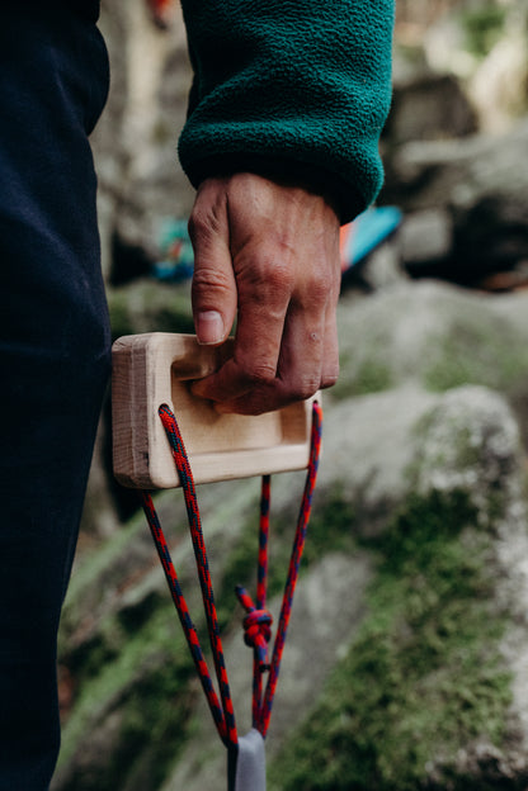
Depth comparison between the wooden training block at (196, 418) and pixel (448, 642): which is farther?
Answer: Pixel (448, 642).
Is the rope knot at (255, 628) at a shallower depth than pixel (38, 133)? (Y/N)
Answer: N.
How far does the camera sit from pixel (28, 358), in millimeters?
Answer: 348 millimeters.
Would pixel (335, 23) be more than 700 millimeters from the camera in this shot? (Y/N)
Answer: N.
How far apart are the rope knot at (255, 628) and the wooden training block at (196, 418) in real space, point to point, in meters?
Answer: 0.105 meters.
